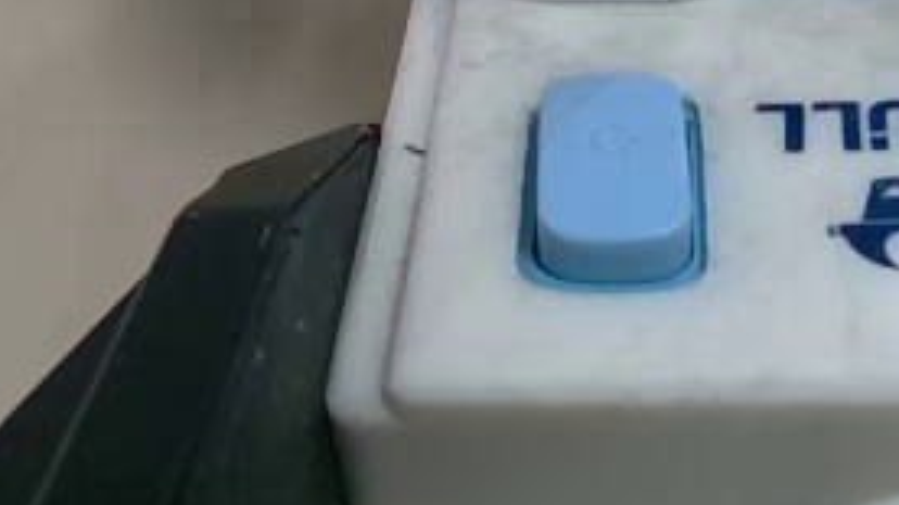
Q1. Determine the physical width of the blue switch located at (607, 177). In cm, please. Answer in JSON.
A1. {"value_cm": 1.2}

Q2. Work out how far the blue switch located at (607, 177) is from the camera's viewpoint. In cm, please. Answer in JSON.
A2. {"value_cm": 8.9}

